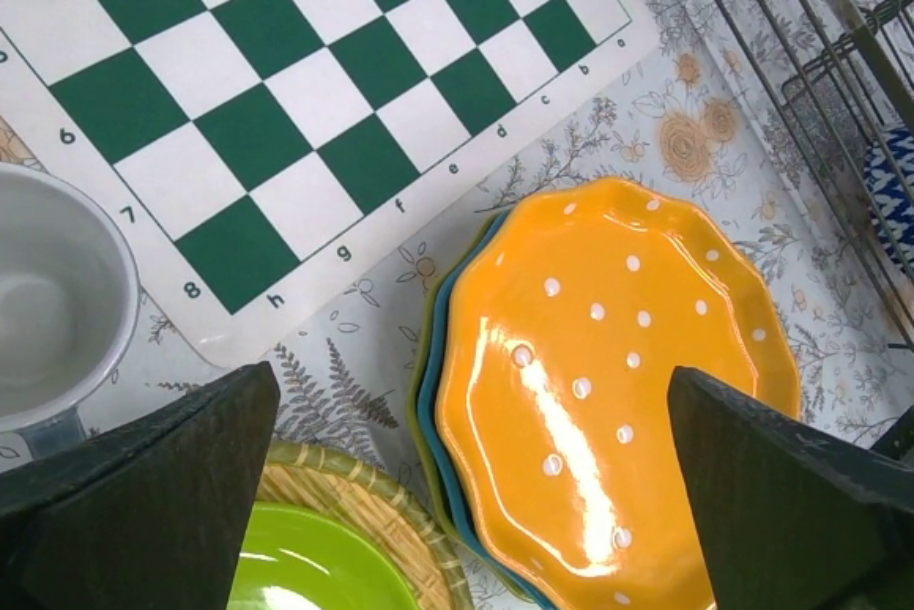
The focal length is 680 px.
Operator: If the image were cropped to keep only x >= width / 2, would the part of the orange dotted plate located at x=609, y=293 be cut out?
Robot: No
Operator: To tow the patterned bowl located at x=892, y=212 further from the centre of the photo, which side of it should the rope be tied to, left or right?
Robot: Right
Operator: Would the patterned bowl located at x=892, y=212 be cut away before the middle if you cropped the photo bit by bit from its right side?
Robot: Yes
